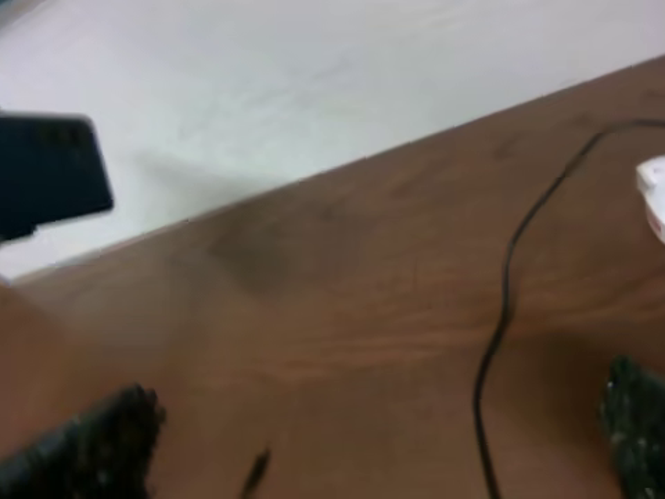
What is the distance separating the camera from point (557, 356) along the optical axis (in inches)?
13.10

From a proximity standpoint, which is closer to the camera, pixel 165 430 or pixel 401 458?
pixel 401 458

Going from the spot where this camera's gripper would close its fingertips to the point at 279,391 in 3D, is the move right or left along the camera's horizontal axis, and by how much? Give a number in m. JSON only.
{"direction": "left", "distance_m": 0.058}

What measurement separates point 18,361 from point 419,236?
679 millimetres

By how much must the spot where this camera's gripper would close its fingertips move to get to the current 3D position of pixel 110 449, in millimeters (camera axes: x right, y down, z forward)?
(-46, 2, -11)

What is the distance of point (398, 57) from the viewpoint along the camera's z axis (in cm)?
55.0

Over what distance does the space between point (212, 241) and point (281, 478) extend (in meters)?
0.409

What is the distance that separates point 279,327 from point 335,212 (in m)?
0.177

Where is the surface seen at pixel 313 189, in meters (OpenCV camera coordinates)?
(-0.026, -0.089, 0.666)

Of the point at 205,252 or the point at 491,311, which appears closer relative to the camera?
the point at 491,311

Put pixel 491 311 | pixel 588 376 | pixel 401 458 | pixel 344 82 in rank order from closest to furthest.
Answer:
pixel 588 376 < pixel 401 458 < pixel 491 311 < pixel 344 82

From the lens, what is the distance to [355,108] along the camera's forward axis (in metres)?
0.610

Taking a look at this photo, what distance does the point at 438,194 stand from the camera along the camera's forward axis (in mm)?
526

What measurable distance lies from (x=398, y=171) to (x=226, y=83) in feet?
0.846

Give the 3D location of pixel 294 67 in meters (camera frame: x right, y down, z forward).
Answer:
(-0.048, -0.234, 0.577)

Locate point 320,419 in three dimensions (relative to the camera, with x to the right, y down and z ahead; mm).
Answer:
(-10, 151, 402)

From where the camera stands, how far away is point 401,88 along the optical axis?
1.896ft

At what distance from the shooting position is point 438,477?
0.320 m

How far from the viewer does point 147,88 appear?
2.065 feet

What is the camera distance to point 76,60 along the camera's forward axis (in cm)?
61.6

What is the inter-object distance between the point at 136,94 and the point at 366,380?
50.8cm

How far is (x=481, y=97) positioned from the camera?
0.573 m

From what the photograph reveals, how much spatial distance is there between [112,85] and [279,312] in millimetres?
399

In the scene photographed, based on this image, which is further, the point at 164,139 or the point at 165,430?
the point at 164,139

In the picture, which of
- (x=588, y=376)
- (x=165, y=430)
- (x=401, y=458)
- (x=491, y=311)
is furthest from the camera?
(x=165, y=430)

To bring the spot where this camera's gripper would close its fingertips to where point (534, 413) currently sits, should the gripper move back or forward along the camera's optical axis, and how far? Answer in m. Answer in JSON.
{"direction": "forward", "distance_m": 0.220}

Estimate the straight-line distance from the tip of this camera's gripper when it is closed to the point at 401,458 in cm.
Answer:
28.3
